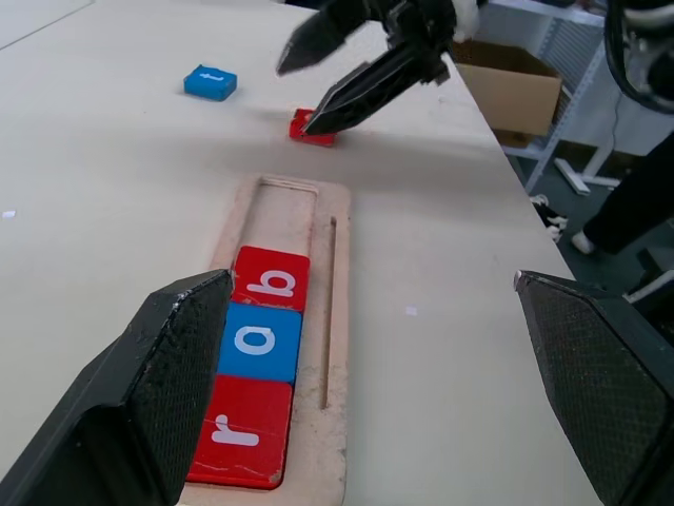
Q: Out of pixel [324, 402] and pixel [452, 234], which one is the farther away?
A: pixel [452, 234]
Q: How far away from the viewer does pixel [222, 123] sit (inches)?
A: 11.0
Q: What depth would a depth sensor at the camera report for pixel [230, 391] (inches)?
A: 5.5
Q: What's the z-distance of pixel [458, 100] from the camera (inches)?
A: 15.5
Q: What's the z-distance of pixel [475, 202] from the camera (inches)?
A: 10.5
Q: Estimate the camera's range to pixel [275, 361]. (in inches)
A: 5.9
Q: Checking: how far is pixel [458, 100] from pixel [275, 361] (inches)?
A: 13.2
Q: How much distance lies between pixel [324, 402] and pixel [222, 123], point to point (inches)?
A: 8.2
